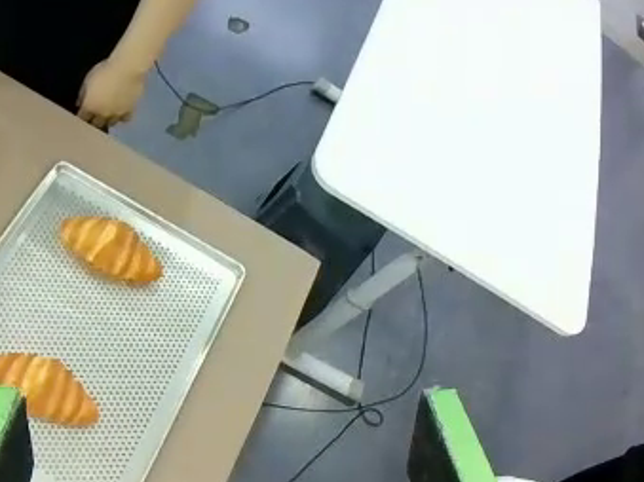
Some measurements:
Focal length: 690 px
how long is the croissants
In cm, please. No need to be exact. 13
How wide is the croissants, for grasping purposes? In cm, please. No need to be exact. 8
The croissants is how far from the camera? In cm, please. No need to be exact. 87
